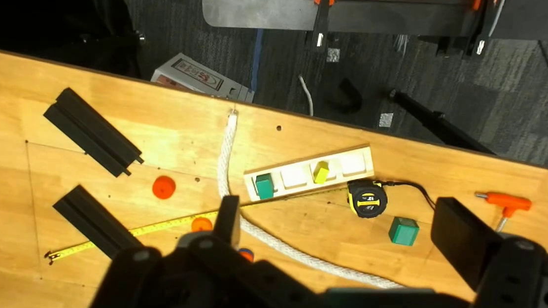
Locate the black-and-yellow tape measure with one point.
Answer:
(367, 199)

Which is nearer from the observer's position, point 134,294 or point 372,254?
point 134,294

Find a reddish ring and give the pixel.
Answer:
[163,187]

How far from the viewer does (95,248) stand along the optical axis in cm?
70.3

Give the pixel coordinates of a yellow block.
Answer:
(321, 172)

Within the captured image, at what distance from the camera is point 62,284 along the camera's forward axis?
744 millimetres

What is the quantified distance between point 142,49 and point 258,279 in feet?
4.881

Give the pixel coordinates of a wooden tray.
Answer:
(294, 175)

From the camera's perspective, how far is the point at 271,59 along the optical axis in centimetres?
141.7

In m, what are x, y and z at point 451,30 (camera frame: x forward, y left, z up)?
(0.546, -0.264, 0.184)

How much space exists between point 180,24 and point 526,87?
1.353 metres

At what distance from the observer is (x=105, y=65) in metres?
1.250

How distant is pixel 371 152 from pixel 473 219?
47.3cm

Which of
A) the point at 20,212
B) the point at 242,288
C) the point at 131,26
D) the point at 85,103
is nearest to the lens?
the point at 242,288

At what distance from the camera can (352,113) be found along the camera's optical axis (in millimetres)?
1471

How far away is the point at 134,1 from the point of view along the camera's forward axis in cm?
134.7

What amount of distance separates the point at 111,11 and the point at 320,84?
802 millimetres

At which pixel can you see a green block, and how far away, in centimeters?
(404, 231), 62.0 centimeters

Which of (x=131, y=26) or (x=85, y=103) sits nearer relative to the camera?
(x=85, y=103)

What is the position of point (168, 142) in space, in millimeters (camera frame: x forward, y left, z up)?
(609, 178, 20)

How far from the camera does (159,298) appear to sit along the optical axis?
107mm

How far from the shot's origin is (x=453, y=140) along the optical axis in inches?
37.57
